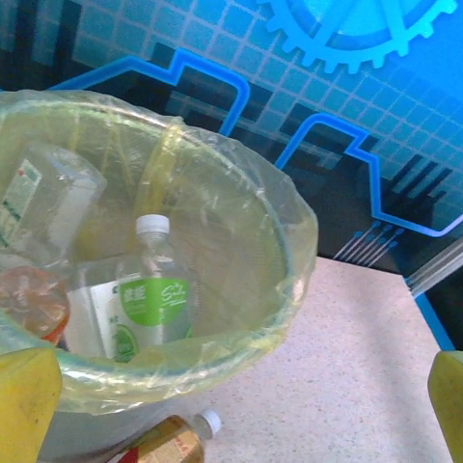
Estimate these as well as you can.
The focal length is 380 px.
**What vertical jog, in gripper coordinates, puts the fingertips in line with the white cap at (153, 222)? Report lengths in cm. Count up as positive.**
-8

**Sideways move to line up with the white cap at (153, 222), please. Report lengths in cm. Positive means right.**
-9

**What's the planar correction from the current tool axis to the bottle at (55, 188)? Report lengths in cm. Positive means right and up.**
(-15, -3)

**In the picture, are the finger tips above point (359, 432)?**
yes

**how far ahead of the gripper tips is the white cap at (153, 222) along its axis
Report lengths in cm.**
26

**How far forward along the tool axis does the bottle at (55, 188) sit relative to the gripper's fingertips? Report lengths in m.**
0.21

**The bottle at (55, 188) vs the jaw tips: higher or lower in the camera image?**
higher

